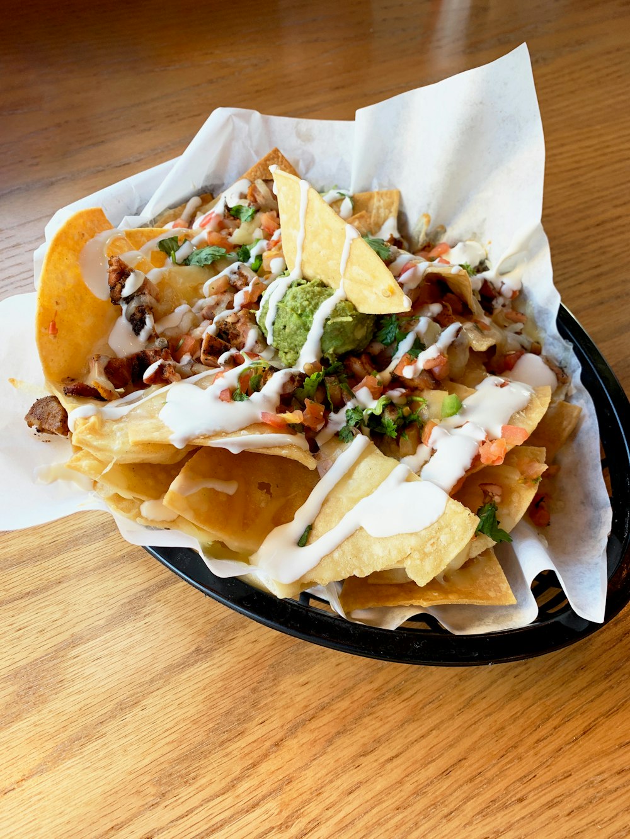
**Question:** In this picture, how far from the camera is the nachos at pixel (303, 388)? Answer in inches.
**Answer:** 17

**Question:** Tell me the distance from the camera to the charred meat piece at pixel (140, 367). Answer in inches.
**Answer:** 18

**Question:** How much distance separates the camera from the guacamole scoop at pixel (301, 321)? Answer in inches.
**Answer:** 17

